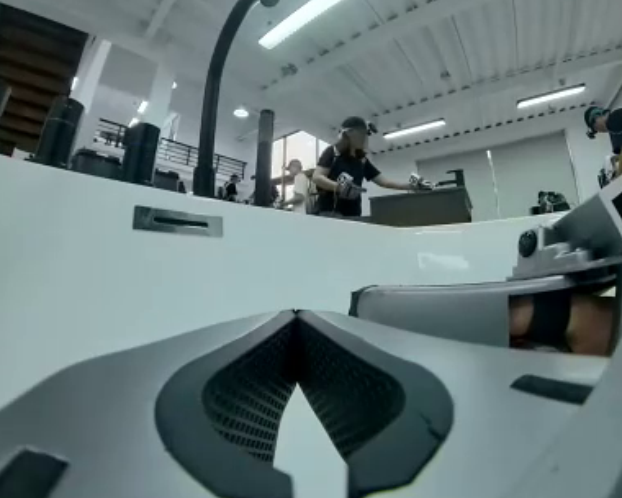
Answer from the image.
Tell me the distance from the viewpoint to the point at 138,23. Answer in a sentence.

Along the camera's viewing axis, the point at 138,23 is 165.3 cm out.

What is the depth value of the point at 262,166? Answer in a sentence.

The distance between the lens and the point at 262,166 is 39.8 cm.

Distance of the point at 414,25 from the lens? Answer in a sentence.

The camera is separated from the point at 414,25 by 171.9 cm.

